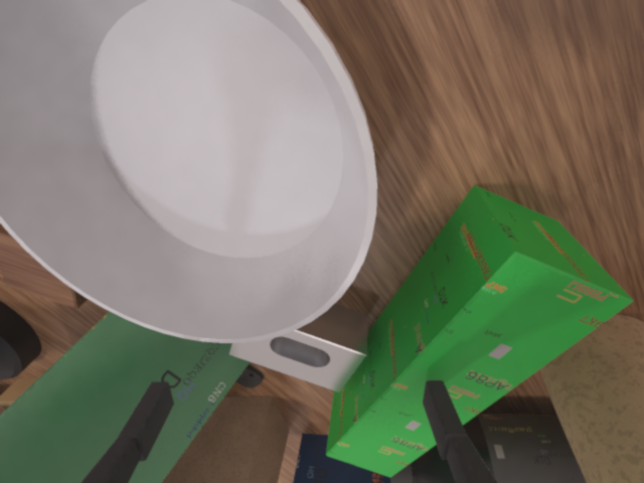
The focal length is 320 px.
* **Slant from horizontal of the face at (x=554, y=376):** 87 degrees
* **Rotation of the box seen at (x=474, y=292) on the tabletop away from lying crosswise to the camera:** 69 degrees
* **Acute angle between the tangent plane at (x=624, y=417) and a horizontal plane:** 89 degrees
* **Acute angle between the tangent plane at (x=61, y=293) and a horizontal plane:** 0 degrees
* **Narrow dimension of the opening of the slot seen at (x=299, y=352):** 1.6 centimetres
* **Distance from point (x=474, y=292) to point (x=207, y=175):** 11.5 centimetres
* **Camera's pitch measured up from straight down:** 34 degrees
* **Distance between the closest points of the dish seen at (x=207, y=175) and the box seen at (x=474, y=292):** 3.7 centimetres
